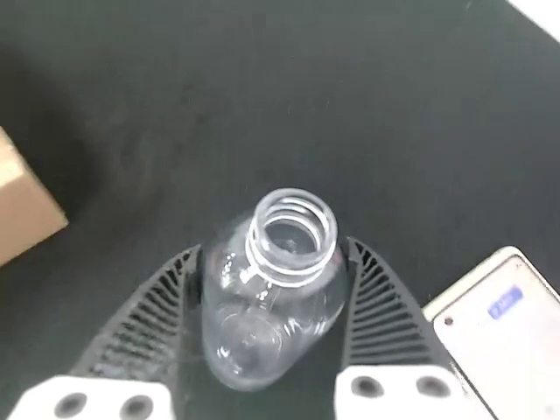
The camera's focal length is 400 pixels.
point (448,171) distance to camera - 23 cm
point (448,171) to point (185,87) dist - 16 cm
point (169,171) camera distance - 21 cm
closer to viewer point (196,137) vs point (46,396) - Point (46,396)
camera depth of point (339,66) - 25 cm
